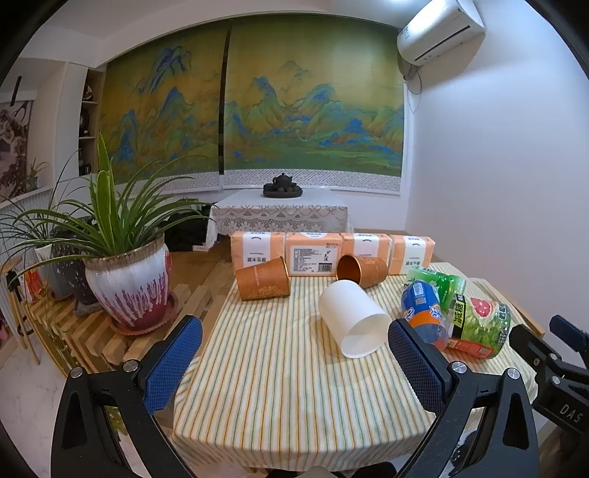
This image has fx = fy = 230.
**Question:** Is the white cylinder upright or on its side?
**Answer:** On its side

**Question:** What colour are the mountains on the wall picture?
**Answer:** Blue and green

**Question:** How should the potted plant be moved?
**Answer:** Hold the pot, not the leaves

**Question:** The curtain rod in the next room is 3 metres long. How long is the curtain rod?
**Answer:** The curtain rod is 3 metres long.

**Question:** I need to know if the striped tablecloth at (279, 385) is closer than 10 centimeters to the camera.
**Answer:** no

